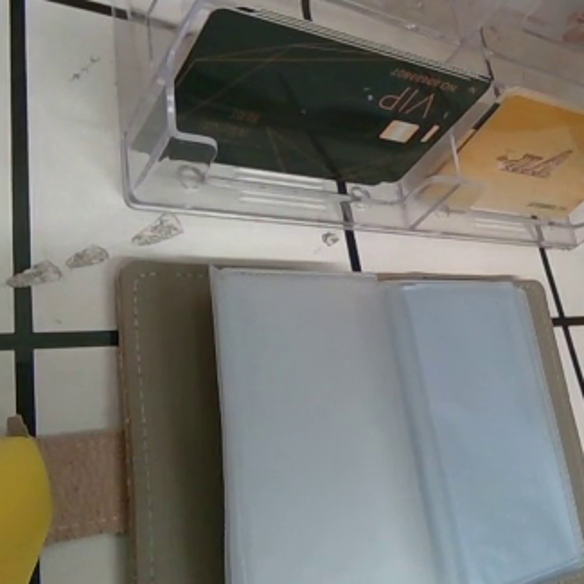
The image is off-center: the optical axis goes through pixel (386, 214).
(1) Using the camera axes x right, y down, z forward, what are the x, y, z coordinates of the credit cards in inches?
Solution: 0.3, -1.2, 8.5
